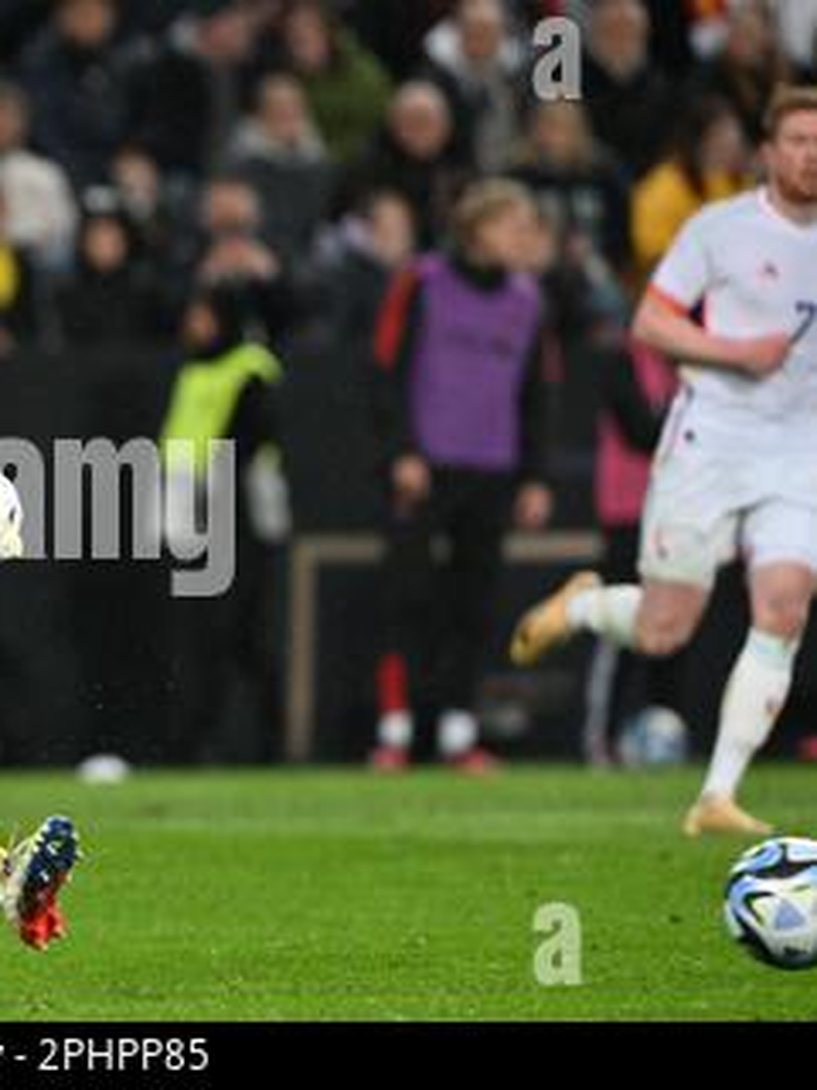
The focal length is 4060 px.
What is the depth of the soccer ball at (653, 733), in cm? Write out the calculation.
Endpoints: (618, 738), (689, 738)
Real size ≈ 34.0 cm
Apparent size = 689 - 618 = 71 px
Depth = focal length * real size / apparent size = 4060 * 34.0 / 71 = 1944.2 cm
